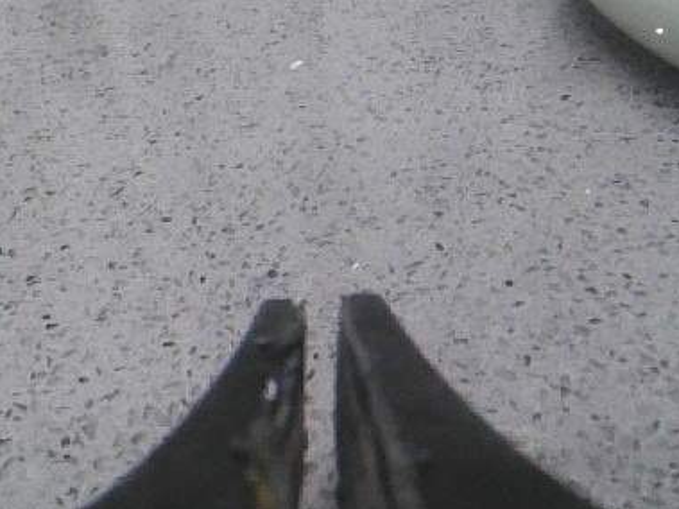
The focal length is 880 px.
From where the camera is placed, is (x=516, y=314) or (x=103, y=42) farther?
(x=103, y=42)

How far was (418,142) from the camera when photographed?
0.234 meters

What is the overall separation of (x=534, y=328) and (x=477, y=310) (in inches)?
0.47

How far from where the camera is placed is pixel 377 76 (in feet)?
0.855

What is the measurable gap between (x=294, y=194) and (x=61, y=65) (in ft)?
0.347

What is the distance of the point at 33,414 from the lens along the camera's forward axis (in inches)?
6.79

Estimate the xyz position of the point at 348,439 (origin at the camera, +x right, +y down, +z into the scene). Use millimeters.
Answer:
(1, 20, 99)

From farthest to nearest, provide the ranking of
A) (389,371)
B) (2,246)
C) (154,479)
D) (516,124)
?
1. (516,124)
2. (2,246)
3. (389,371)
4. (154,479)

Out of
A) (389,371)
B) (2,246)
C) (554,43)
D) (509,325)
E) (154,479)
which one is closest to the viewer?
(154,479)

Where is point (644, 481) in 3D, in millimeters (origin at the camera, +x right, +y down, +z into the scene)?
(51, 38, 157)

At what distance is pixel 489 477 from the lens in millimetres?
73

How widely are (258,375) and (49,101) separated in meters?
0.195

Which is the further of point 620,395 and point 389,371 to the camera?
point 620,395

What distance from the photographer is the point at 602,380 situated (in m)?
0.173

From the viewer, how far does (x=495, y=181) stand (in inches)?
8.63

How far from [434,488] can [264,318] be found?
0.128 ft

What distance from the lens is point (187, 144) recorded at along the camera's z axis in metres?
0.239

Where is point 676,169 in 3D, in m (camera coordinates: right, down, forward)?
(0.083, -0.021, 0.219)

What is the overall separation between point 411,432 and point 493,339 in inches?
4.08

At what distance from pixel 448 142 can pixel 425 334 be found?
0.225ft

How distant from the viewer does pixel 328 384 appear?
17.6cm

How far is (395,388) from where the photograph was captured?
0.089 meters

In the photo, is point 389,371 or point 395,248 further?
point 395,248
